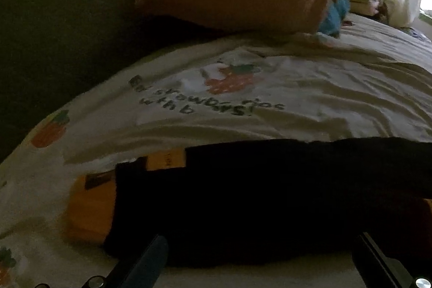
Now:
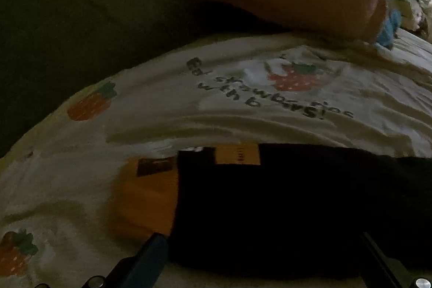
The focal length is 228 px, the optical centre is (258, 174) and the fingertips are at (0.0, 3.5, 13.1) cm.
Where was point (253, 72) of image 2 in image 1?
[190, 80]
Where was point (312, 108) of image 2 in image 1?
[241, 106]
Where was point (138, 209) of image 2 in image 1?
[85, 217]
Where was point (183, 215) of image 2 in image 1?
[119, 218]
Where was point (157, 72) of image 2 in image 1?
[104, 94]
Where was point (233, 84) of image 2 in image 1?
[170, 95]
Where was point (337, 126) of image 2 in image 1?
[264, 120]
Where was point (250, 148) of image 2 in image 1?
[177, 153]
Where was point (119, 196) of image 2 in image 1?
[72, 209]
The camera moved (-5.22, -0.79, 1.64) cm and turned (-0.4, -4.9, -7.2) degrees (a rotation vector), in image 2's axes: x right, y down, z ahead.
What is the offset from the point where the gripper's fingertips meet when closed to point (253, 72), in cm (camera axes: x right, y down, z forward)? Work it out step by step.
Same point in image 1: (190, 80)
Lens distortion: too large to triangulate
Estimated depth ≈ 32.0 cm
Right of the camera ≈ -0.7 cm
Down from the camera ≈ -15.4 cm
Offset = (right, down, depth) - fingertips = (-0.7, -15.4, 32.0) - (0.0, 3.5, 13.1) = (-0.7, -18.9, 18.9) cm
Between the fingers? no
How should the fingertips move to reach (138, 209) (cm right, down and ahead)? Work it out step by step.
Same point in image 1: (85, 217)
Lens distortion: too large to triangulate
Estimated depth ≈ 15.1 cm
Right of the camera ≈ -8.9 cm
Down from the camera ≈ 2.6 cm
Offset = (right, down, depth) - fingertips = (-8.9, 2.6, 15.1) - (0.0, 3.5, 13.1) = (-8.9, -0.9, 2.0) cm
Between the fingers? no
